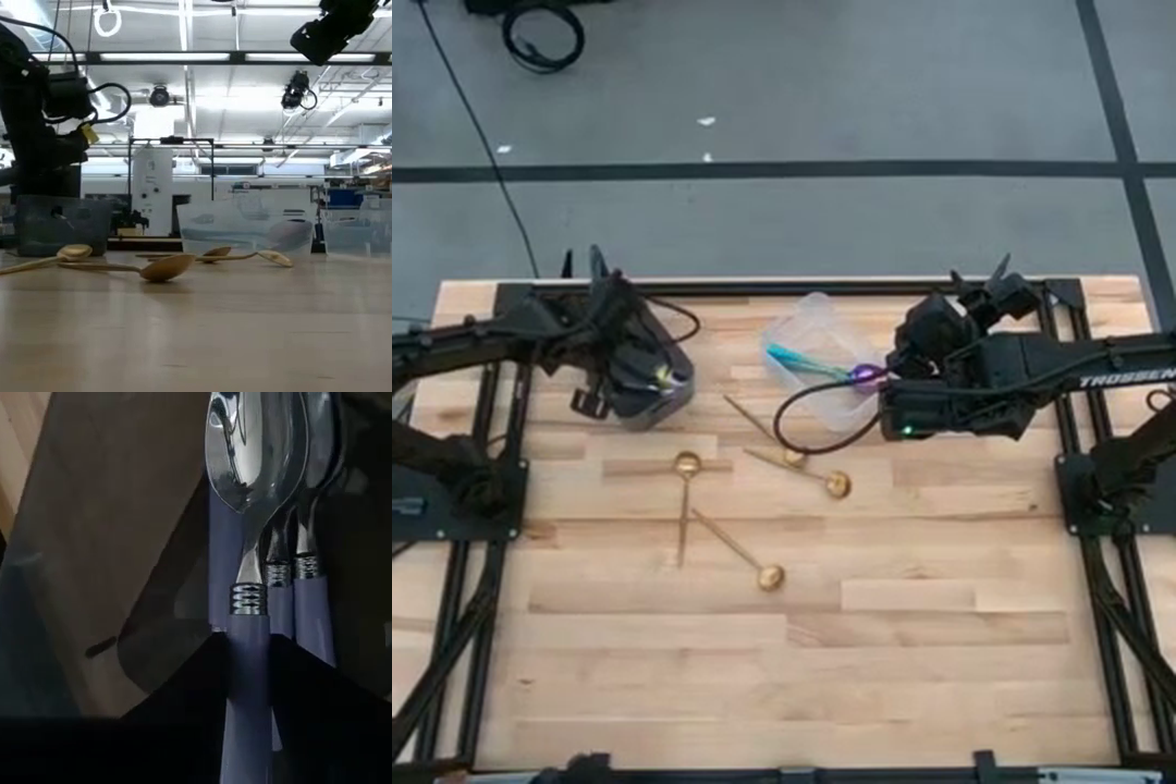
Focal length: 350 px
Q1. For my depth test, please say which of the bowl at pixel x=252, y=446 and pixel x=344, y=467 is the farther object.
A1. pixel x=344, y=467

Q2. Which of the two, pixel x=65, y=466 or pixel x=262, y=489, is further from the camera?
A2. pixel x=65, y=466

Q3. From the camera's point of view, is pixel x=314, y=530 or pixel x=286, y=658 farther away?
A3. pixel x=314, y=530

Q4. Is pixel x=112, y=666 less than 100 mm away from where the picture was taken? Return a boolean.
A4. false

Q5. I'd like the distance from the camera to pixel x=128, y=433. (Unit: millimetres) Leave out the unit.
A5. 170

Q6. How far apart, point to point, are pixel x=112, y=666 and the bowl at pixel x=252, y=446 (millimetres)? Leave out the unit.
A6. 154

Q7. How far off is pixel x=286, y=658 from pixel x=262, y=489 (millimetres)? Leave out the unit.
A7. 50

